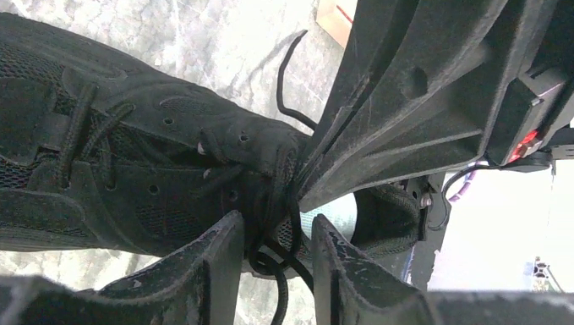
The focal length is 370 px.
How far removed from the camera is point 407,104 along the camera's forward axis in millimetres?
108

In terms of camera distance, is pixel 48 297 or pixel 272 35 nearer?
pixel 48 297

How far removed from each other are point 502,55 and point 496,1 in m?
0.025

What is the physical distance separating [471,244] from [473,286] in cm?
6.0

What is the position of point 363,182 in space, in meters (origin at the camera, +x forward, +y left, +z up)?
(0.157, -0.033, -0.009)

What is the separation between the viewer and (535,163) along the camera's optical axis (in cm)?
33.0

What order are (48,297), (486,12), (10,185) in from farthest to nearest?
(10,185) > (486,12) > (48,297)

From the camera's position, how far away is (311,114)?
1.030 feet

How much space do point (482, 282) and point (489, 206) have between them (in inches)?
4.53

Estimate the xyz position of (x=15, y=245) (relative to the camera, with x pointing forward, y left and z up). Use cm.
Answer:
(14.4, 10.8, -3.3)

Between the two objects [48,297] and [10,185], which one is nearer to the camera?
[48,297]

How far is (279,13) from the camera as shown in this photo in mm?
298

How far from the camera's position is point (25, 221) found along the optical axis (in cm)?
13.2

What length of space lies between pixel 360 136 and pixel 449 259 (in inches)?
15.80

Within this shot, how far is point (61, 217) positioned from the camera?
13.4 cm

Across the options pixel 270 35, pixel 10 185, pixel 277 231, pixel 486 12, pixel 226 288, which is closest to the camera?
pixel 486 12

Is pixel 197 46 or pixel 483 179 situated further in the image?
pixel 483 179

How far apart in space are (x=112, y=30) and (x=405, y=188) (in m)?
0.305

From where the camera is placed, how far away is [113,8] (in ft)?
0.702

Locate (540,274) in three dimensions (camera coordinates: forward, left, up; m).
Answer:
(0.693, -0.498, -0.220)

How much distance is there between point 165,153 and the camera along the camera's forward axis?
0.141m

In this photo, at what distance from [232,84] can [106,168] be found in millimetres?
146

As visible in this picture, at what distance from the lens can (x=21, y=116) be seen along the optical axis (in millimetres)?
122
